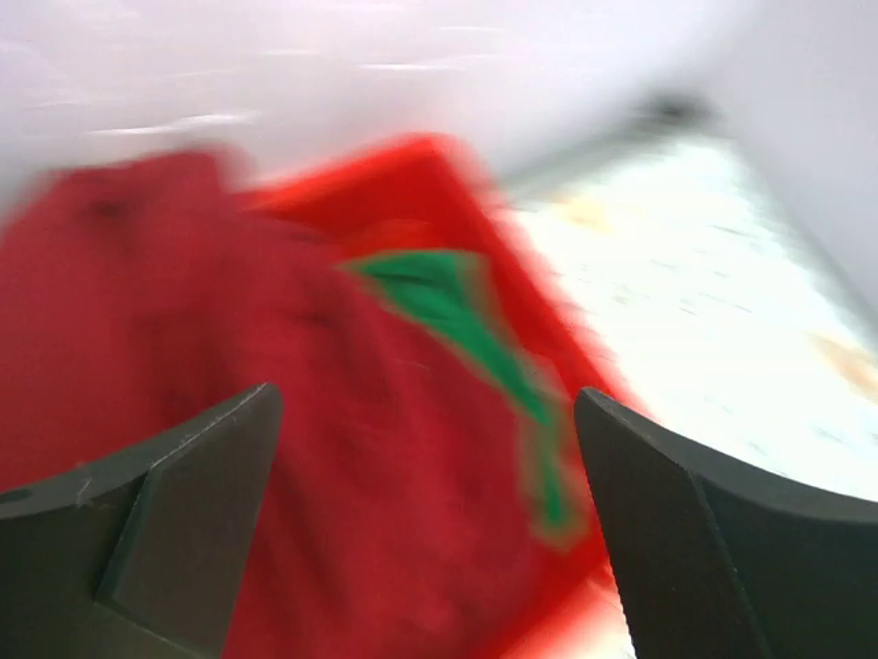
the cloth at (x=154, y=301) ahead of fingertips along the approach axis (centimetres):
8
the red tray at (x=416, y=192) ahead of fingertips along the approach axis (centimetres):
22
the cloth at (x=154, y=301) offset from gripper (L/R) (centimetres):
12 to the left
